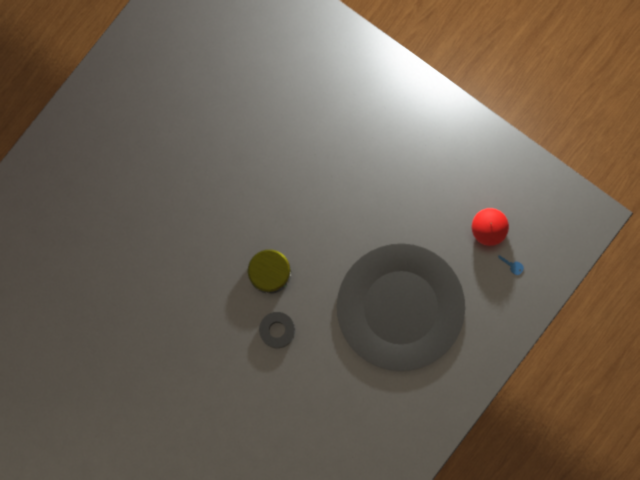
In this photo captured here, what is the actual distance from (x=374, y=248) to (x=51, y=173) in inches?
26.47

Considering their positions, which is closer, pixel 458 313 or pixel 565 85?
pixel 458 313

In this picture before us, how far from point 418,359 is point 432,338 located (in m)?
0.05

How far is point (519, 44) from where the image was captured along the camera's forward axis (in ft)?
14.92

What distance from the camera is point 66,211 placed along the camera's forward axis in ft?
12.21

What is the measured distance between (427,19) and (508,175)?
98.4 centimetres

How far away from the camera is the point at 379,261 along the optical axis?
12.005 feet

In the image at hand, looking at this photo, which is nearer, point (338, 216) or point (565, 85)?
point (338, 216)

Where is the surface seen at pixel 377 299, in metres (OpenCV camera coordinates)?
(0.114, 0.118, 3.654)

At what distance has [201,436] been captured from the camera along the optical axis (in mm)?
3631

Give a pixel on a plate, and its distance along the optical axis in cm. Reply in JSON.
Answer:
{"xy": [400, 307], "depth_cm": 364.9}

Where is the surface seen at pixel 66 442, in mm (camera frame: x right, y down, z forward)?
(-501, 400, 3643)

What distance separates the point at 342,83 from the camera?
12.257 ft

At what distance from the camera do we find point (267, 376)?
11.956ft

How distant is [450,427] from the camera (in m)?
3.61

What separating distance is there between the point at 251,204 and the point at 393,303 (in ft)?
1.14

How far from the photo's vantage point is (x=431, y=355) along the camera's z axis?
3620 millimetres
